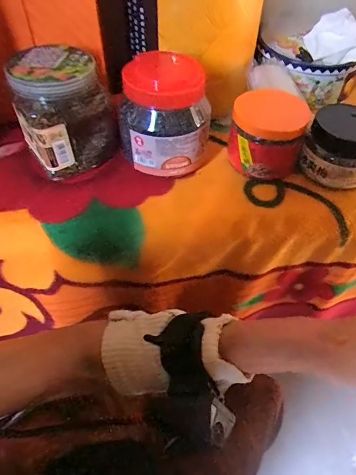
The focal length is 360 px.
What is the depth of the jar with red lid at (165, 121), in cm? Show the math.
Edges: (164, 51), (164, 177)
Real size ≈ 16.2 cm
Size in pixels = 177 - 51 = 126 px
Depth = focal length * real size / size in pixels = 360 * 16.2 / 126 = 46.3 cm
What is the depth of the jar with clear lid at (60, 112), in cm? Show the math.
Edges: (41, 45), (86, 171)
Real size ≈ 16.8 cm
Size in pixels = sqrt((86 - 41)^2 + (171 - 45)^2) = 134 px
Depth = focal length * real size / size in pixels = 360 * 16.8 / 134 = 45.1 cm
